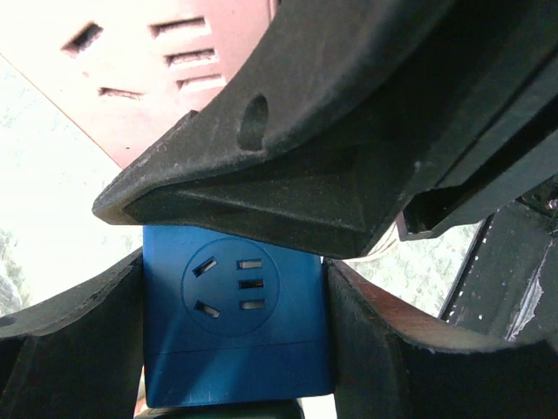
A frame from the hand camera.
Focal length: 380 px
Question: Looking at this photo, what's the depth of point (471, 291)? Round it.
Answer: Point (471, 291) sits 40 cm from the camera.

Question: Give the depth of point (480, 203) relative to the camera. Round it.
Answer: Looking through the camera, point (480, 203) is about 8 cm away.

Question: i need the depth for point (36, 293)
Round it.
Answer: From the lens, point (36, 293) is about 36 cm away.

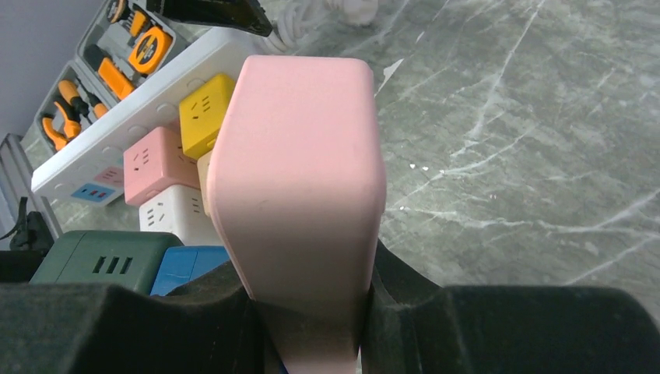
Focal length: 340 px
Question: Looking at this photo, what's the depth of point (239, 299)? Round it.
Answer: Point (239, 299) sits 6 cm from the camera.

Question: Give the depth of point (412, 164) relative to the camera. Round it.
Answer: Looking through the camera, point (412, 164) is about 28 cm away.

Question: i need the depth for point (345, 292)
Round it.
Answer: From the lens, point (345, 292) is about 7 cm away.

